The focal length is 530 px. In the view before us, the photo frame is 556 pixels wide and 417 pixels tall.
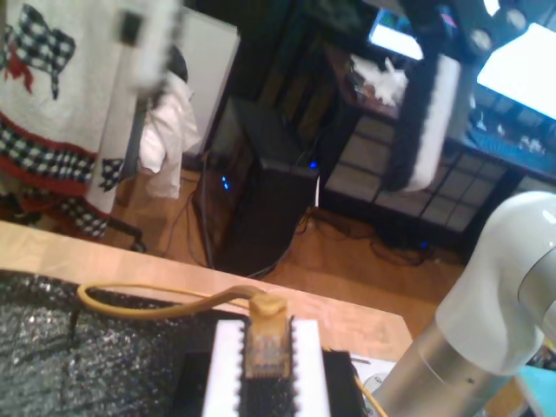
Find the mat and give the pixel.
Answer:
(79,356)

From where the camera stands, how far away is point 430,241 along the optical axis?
295.5 cm

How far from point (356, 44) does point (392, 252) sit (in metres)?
1.021

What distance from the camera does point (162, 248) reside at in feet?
6.256

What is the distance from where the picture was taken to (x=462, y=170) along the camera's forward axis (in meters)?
2.752

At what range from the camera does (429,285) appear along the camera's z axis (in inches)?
101.03

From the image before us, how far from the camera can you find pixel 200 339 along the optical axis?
0.521 meters

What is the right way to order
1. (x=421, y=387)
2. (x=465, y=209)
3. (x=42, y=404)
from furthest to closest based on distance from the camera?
(x=465, y=209) → (x=421, y=387) → (x=42, y=404)

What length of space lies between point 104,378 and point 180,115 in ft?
3.371

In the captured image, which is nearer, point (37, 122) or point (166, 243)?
point (37, 122)

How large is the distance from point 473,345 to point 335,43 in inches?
79.92

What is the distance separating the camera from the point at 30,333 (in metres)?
0.449

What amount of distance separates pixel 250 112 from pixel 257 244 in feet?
1.707

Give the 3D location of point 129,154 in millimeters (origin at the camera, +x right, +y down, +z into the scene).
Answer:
(-333, -129, 1180)

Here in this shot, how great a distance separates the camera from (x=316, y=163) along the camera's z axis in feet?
6.330

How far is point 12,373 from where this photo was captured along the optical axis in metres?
0.414

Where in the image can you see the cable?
(157, 304)

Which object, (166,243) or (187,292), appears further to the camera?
(166,243)

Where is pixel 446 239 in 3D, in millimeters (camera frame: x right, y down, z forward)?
(941, 150, 2982)
